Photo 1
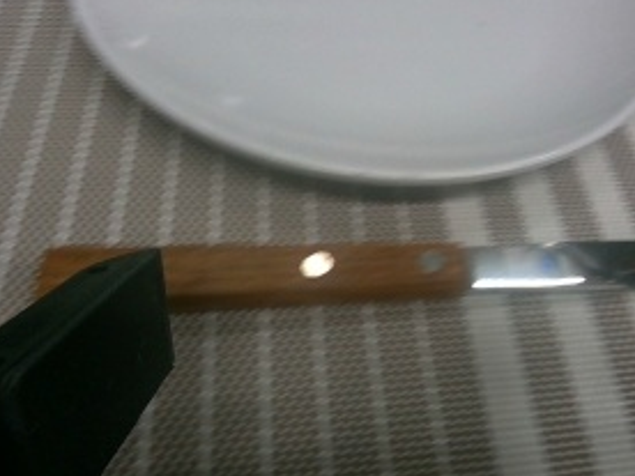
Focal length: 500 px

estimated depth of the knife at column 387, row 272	11.8 cm
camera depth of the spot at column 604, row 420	10.9 cm
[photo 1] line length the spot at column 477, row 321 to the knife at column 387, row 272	2.7 cm
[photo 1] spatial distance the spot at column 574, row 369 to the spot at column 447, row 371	3.2 cm
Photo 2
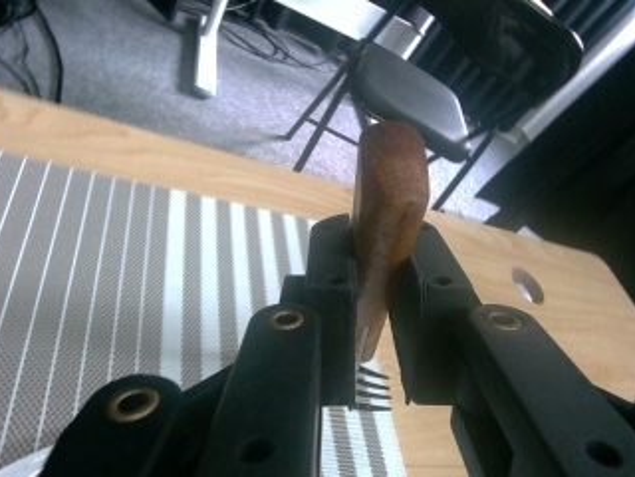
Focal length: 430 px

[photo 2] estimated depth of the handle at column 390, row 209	7.7 cm
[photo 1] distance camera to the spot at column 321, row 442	10.9 cm
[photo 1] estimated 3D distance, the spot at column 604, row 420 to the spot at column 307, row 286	7.7 cm
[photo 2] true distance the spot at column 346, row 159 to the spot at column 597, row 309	117.4 cm
